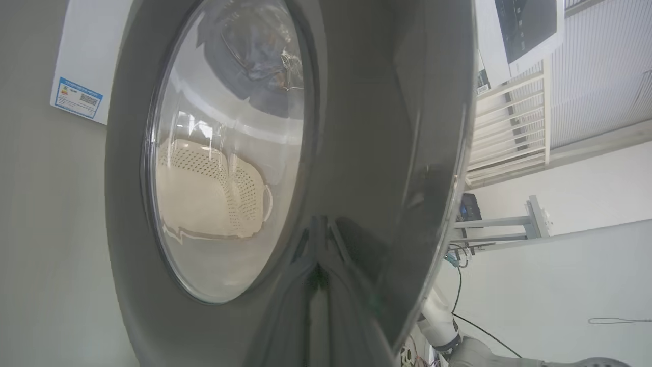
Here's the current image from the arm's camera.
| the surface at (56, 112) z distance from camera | 19.4 inches |
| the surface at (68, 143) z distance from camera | 19.5 inches |
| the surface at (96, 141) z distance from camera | 21.0 inches |
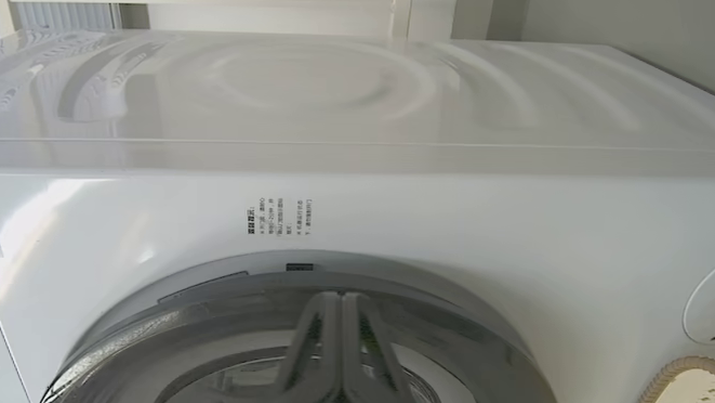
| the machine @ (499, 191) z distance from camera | 14.3 inches |
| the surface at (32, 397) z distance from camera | 16.6 inches |
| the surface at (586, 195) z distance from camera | 14.6 inches |
